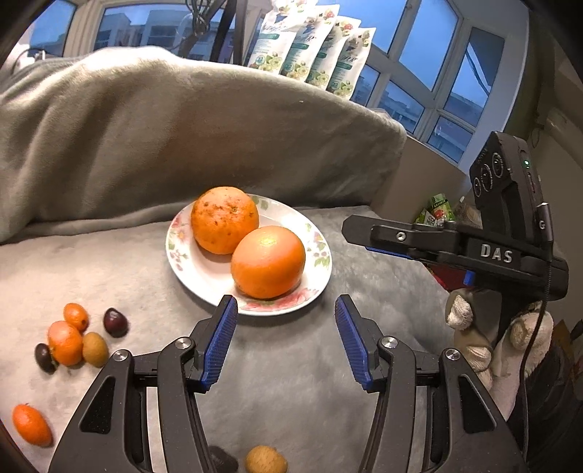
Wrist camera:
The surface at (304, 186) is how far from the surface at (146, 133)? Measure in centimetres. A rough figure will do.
Estimated: 24 centimetres.
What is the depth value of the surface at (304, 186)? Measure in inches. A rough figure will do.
That's 14 inches.
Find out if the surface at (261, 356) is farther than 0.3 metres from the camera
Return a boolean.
false
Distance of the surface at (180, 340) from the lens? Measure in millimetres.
The depth is 77 millimetres.
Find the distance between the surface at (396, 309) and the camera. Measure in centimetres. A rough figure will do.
25 centimetres from the camera.
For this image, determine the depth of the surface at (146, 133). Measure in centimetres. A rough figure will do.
Approximately 18 centimetres.
